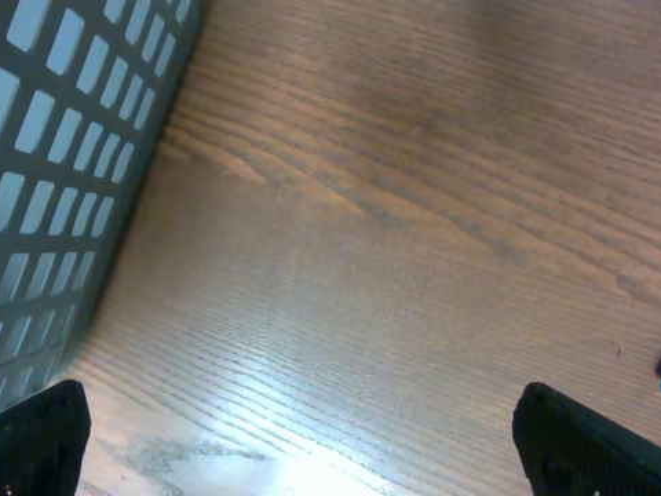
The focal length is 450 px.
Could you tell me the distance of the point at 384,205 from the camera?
314mm

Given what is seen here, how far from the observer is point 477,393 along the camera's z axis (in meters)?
0.305

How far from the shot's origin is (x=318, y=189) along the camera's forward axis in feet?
1.043

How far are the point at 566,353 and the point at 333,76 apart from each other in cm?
24.5

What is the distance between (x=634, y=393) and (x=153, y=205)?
13.79 inches

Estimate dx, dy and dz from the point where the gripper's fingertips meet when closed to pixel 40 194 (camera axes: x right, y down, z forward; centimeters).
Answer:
(-14.3, -6.2, 12.7)

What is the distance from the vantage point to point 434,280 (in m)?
0.310

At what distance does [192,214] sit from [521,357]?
0.248 m

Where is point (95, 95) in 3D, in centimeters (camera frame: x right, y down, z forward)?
(-13.0, -8.4, 23.7)

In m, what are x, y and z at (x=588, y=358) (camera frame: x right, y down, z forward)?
(0.167, 0.072, 0.301)

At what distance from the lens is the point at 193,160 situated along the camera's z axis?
325mm

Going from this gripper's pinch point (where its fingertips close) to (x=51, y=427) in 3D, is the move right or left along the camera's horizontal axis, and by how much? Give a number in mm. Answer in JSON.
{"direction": "left", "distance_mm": 46}

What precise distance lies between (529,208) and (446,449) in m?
0.171

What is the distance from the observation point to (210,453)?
0.315 metres

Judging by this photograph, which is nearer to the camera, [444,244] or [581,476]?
[581,476]

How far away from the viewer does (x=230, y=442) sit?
1.030 feet

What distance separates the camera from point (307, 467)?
0.310 metres

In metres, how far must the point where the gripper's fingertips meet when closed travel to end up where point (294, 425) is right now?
0.235

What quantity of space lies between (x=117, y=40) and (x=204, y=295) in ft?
0.565

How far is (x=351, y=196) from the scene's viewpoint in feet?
1.037

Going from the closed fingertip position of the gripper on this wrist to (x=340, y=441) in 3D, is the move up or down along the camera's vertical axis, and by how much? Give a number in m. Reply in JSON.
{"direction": "down", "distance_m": 0.100}

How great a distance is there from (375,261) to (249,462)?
0.168 meters

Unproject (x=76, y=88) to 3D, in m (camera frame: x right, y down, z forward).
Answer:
(-0.130, -0.081, 0.218)

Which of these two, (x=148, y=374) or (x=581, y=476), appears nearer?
(x=581, y=476)
